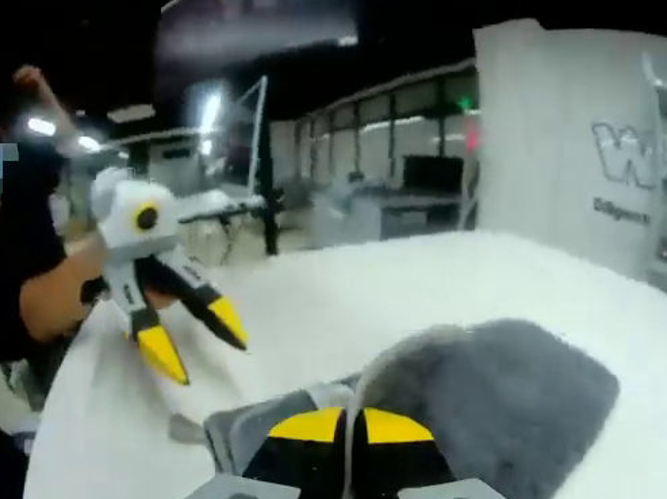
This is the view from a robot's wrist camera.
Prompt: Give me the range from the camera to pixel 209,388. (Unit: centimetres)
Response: 22.6 cm

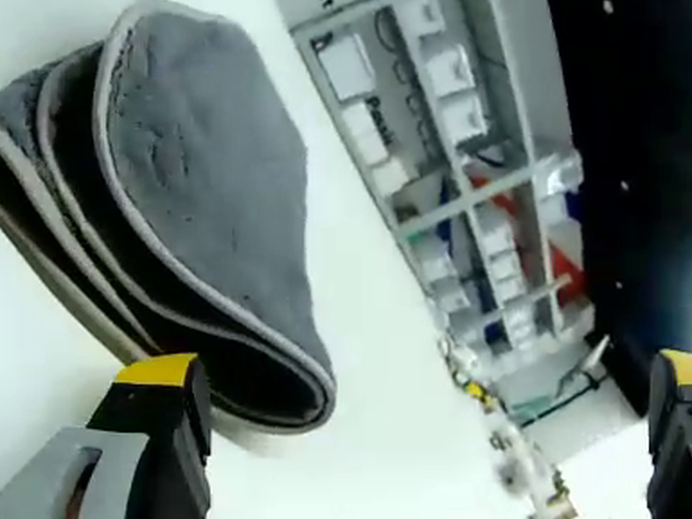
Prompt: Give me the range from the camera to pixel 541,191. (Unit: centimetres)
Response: 269.7 cm

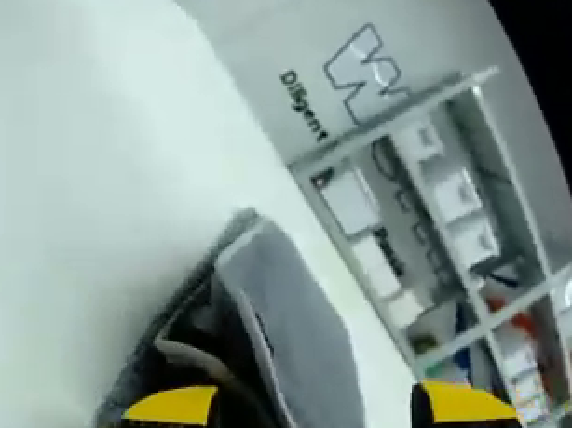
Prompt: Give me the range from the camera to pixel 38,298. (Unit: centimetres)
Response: 11.1 cm

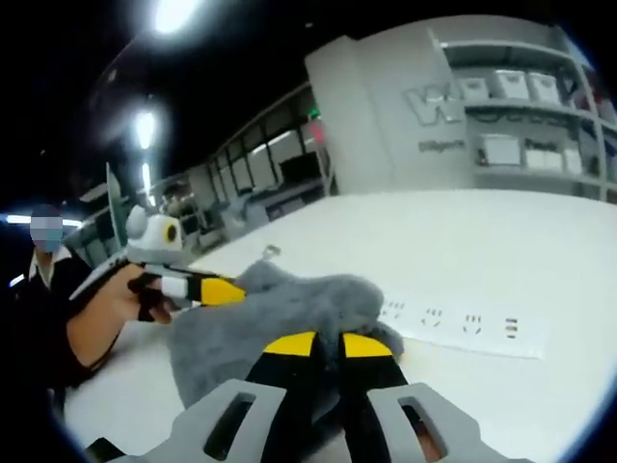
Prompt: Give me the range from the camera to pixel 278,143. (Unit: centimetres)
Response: 370.3 cm

